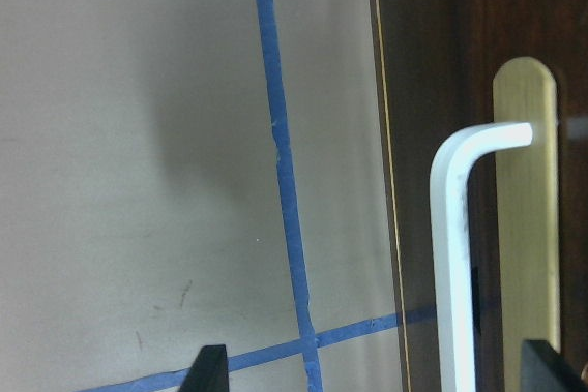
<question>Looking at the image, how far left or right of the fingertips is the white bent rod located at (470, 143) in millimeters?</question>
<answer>For the white bent rod located at (470, 143): 31 mm right.</answer>
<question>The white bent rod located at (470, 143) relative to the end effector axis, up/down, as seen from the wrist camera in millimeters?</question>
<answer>Looks like 70 mm up.</answer>
